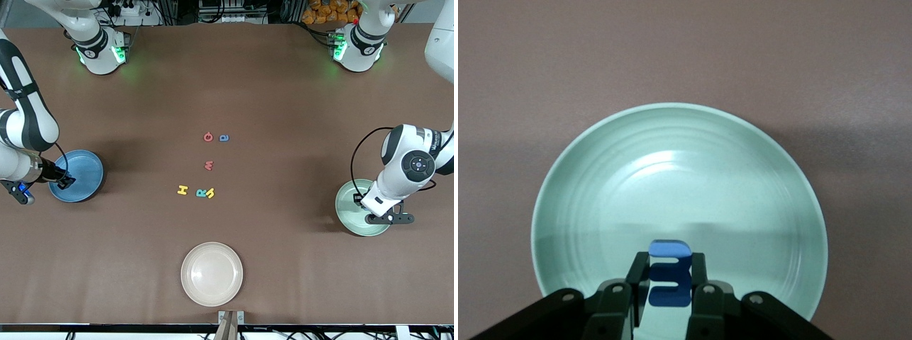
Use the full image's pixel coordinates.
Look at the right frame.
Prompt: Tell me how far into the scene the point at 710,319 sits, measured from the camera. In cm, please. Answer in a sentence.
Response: From the lens, the point at 710,319 is about 9.1 cm away.

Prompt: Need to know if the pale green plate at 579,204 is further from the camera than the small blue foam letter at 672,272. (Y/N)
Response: Y

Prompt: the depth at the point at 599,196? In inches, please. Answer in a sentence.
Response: Looking through the camera, the point at 599,196 is about 8.1 in away.

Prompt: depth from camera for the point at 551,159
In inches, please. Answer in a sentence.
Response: The estimated depth of the point at 551,159 from the camera is 8.4 in.

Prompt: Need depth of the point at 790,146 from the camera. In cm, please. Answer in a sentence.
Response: The point at 790,146 sits 19.3 cm from the camera.

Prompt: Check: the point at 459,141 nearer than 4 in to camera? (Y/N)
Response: N

